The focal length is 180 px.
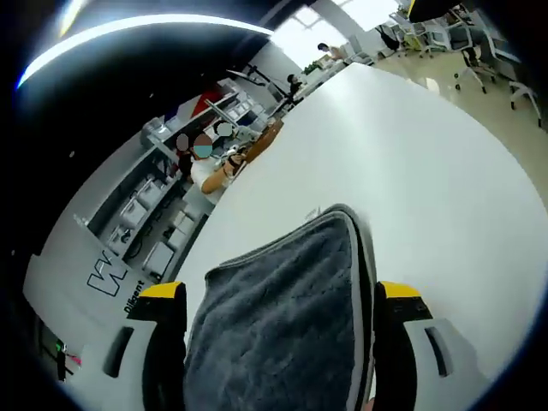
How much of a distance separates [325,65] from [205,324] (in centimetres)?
352.0

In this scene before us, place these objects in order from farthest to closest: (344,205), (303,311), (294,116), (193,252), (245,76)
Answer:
(245,76) > (294,116) > (193,252) > (344,205) > (303,311)

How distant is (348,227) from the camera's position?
181mm

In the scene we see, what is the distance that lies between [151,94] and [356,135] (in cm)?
344.6

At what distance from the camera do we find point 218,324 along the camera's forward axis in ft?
0.785

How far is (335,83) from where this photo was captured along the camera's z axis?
937 millimetres

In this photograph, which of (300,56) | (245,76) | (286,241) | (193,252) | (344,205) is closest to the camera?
(344,205)

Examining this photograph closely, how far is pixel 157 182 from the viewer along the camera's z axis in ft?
8.087

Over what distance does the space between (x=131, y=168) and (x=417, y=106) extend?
2.584 m

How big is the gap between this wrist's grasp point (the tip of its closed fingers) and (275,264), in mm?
136

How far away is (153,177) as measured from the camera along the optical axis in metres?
2.442

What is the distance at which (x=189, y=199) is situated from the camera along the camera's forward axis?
1627 mm

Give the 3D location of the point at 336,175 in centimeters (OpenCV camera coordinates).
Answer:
(10.4, -5.3, 30.4)

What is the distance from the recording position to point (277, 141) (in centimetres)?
94.5

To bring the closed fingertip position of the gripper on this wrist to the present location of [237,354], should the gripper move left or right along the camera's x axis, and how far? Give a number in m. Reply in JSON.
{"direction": "left", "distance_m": 0.050}

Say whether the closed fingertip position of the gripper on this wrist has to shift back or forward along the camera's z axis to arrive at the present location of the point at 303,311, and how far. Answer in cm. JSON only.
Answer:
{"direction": "forward", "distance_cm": 3.1}

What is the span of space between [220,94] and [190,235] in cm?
408.9

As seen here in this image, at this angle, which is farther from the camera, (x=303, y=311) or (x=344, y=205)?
(x=344, y=205)

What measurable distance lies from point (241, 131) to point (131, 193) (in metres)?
1.949

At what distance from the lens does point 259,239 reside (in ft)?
1.232

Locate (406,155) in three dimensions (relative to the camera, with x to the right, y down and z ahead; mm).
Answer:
(175, -68, 195)

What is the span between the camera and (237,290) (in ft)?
0.911

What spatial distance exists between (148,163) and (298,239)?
2.833 m

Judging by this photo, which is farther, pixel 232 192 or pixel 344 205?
pixel 232 192

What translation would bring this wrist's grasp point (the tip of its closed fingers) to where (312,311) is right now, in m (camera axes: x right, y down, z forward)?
(0.036, 0.049, 0.022)

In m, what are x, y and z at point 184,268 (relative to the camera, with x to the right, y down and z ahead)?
(-0.479, 0.325, 0.804)
